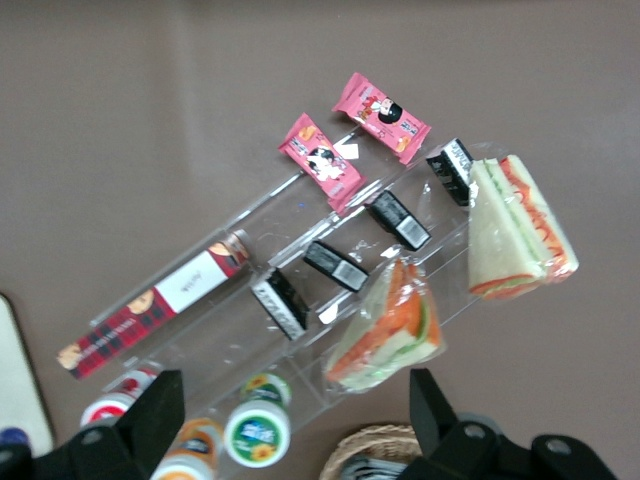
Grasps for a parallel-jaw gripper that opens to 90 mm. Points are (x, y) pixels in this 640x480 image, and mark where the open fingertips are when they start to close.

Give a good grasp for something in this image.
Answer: [[321, 280], [346, 244]]

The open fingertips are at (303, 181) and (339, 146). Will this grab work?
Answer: Yes

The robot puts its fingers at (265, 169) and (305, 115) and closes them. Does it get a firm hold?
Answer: No

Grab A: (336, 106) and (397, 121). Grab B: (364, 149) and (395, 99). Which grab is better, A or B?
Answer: B

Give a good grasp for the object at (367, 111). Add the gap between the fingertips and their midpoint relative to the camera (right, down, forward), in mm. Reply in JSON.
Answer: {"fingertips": [[359, 143], [396, 101]], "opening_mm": 74, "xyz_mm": [71, -157, 510]}

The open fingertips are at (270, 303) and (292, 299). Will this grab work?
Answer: No

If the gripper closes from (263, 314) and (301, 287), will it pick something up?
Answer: Yes

